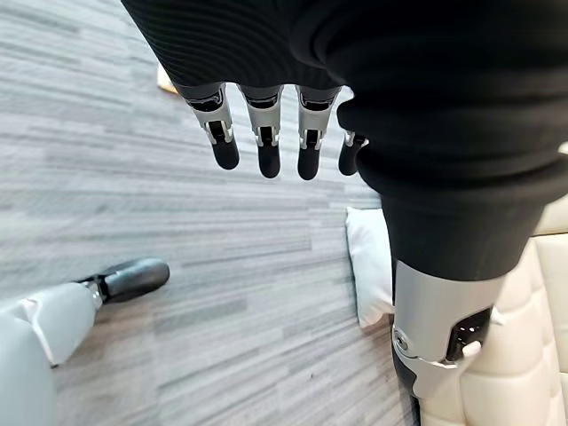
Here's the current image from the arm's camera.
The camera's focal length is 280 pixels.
How far from the camera would you say the point at (344, 106) is? Answer: approx. 6.3 centimeters
How far from the camera would you say the point at (421, 327) is? Answer: approx. 6.8 centimeters
How far from the camera would you say the point at (248, 269) is? Answer: approx. 70.0 centimeters
How far from the camera would you say the point at (51, 301) is? Answer: approx. 30.8 centimeters
